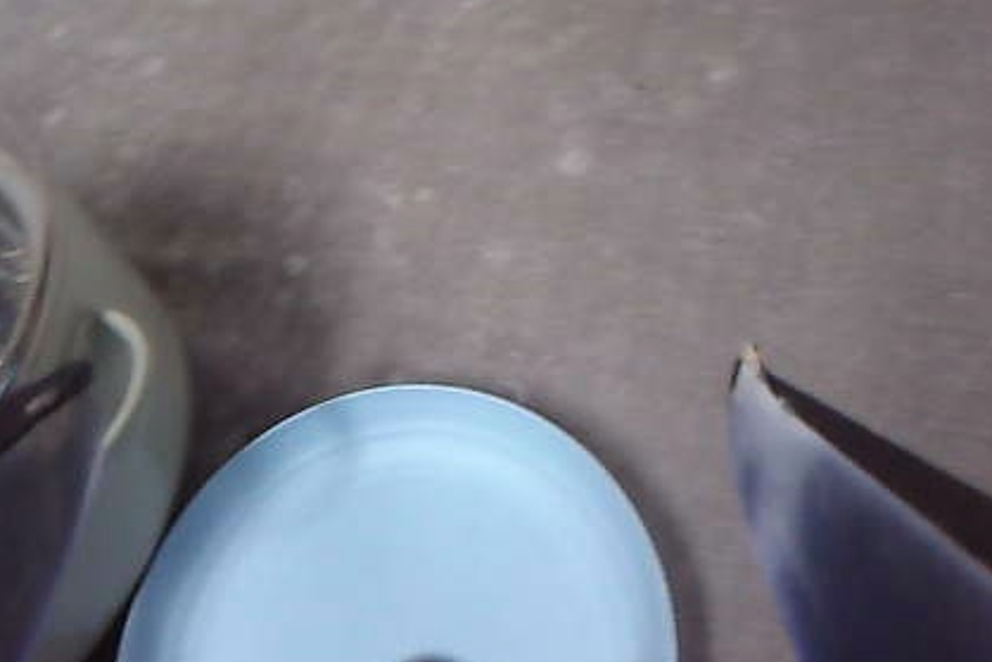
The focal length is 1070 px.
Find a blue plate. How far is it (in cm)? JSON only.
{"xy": [404, 527], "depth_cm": 42.3}
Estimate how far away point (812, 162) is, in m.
0.49
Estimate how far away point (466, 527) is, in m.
0.42
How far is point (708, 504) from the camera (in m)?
0.40
